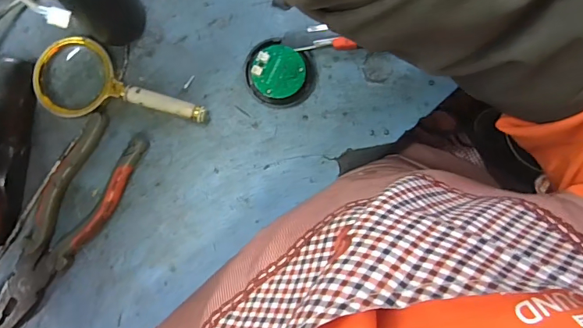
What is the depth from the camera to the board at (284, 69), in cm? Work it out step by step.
Opposite edges: (244, 73), (316, 73)
Real size across the view ≈ 6.0 cm
Apparent size = 316 - 244 = 72 px
Focal length ≈ 440 px
Depth = focal length × real size / apparent size = 440 × 6.0 / 72 = 36.7 cm
